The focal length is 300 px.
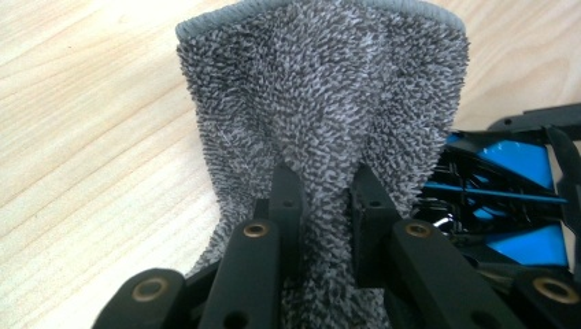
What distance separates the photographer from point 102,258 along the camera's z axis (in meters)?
0.13

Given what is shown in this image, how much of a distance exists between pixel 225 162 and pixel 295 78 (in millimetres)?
36

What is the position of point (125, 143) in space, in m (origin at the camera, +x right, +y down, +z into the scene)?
(-0.079, -0.010, 0.141)

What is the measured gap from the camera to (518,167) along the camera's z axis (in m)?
0.13

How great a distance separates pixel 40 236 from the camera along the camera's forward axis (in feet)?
0.41

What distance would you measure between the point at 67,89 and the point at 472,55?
0.22 meters

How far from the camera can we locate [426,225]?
0.07 m

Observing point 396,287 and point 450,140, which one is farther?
point 450,140

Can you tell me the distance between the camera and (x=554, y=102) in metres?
0.18

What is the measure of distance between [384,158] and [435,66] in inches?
1.30

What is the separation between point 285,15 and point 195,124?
0.08 meters

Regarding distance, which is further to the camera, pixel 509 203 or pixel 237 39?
pixel 509 203

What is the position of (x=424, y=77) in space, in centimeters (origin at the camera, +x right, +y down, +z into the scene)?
(4.2, -2.8, 9.4)

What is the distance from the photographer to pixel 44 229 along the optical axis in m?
0.13

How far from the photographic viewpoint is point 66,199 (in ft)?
0.43

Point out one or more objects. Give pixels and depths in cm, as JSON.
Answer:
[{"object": "grey cloth", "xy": [322, 103], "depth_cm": 8.5}]

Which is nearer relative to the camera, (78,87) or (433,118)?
(433,118)

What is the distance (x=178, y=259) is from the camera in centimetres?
13.0
